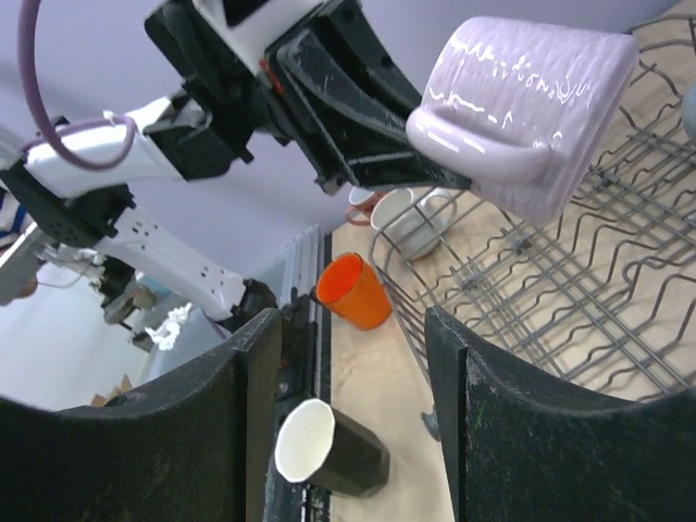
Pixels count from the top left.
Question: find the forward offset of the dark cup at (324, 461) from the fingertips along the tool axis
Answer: 2.8cm

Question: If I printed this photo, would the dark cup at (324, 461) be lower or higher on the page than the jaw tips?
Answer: lower

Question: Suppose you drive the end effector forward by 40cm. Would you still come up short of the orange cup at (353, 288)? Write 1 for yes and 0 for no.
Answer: 0

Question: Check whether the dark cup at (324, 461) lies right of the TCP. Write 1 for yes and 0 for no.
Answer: 0

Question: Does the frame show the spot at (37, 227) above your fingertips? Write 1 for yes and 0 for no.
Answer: 1

